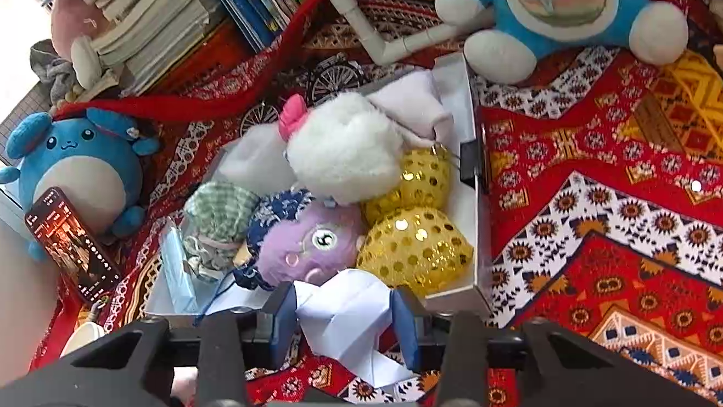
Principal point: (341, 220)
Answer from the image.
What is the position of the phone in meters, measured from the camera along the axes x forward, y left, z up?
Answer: (0.458, 0.396, -0.039)
